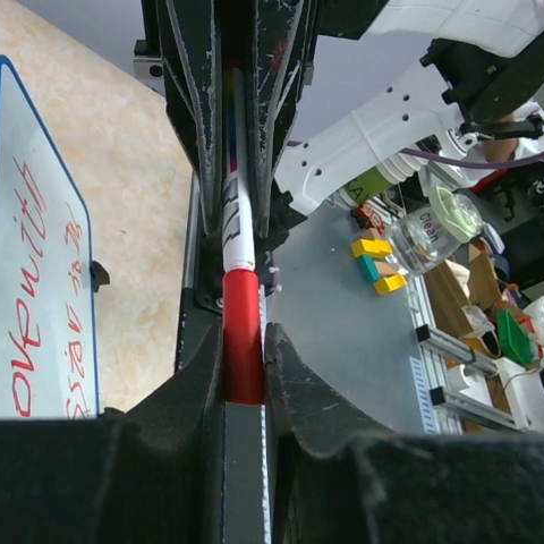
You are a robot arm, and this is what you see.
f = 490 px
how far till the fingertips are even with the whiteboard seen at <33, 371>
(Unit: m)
0.063 m
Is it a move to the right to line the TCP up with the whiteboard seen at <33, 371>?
no
